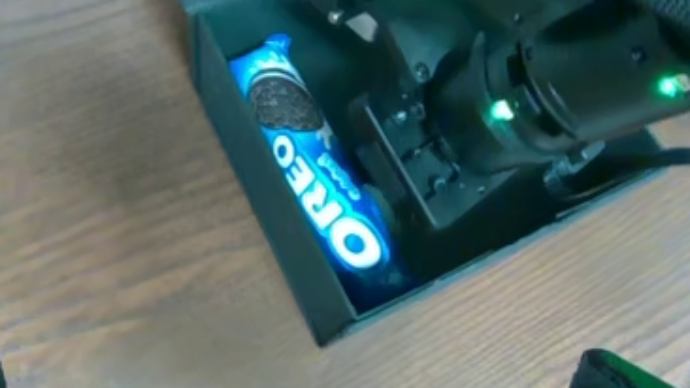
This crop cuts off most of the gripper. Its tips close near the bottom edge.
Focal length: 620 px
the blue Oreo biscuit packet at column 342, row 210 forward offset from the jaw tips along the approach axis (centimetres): 21.0
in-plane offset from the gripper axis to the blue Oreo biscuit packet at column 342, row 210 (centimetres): right: 3.2, down: 9.3
